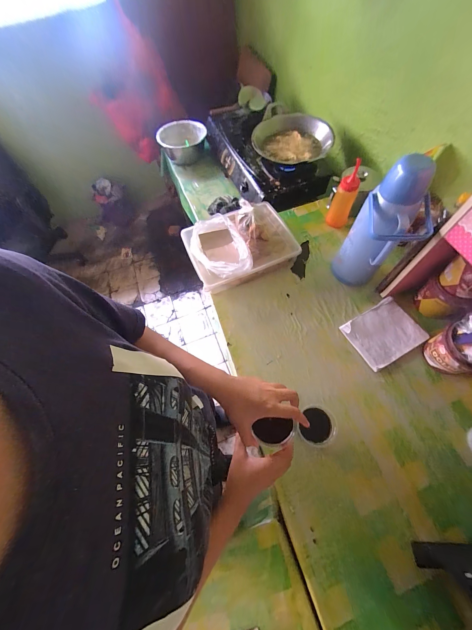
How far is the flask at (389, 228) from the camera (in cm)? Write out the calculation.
Edges: (436, 165), (338, 280)
True span: about 41.8 cm
Apparent span = sqrt((436 - 338)^2 + (280 - 165)^2) = 151 px
Focal length: about 240 px
Depth = focal length * true span / apparent span = 240 * 41.8 / 151 = 66.4 cm
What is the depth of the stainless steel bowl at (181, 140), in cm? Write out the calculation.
Edges: (155, 138), (206, 138)
True span: about 27.3 cm
Apparent span = 206 - 155 = 51 px
Depth = focal length * true span / apparent span = 240 * 27.3 / 51 = 128.5 cm
